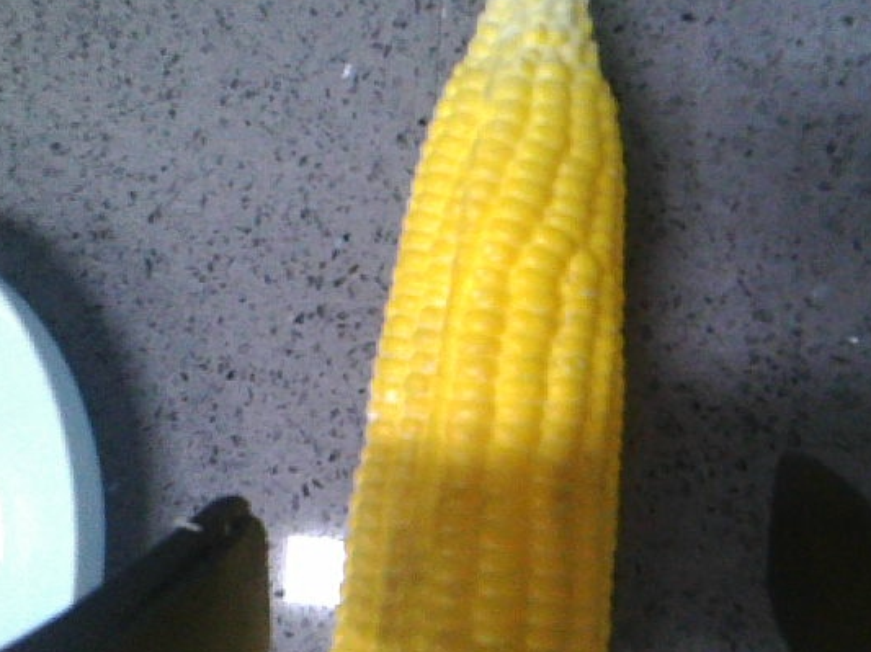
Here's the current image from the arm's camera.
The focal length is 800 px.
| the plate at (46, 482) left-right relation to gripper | left |
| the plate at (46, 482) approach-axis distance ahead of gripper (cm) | 6.8 |
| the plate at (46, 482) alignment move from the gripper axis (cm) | left by 11.2, down by 3.0 |
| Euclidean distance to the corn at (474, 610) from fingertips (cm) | 2.4 |
